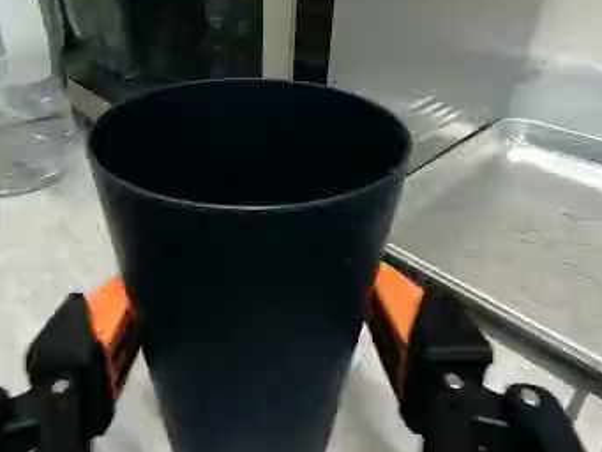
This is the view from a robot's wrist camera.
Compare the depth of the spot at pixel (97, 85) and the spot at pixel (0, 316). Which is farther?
The spot at pixel (97, 85).
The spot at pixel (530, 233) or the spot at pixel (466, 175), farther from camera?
The spot at pixel (466, 175).
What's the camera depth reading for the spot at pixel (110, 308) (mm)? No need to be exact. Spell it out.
One hundred forty-five millimetres.
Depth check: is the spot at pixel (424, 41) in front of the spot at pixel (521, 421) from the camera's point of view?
No.
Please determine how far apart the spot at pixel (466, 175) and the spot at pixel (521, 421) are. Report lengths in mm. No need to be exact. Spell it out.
Three hundred fifty-five millimetres.
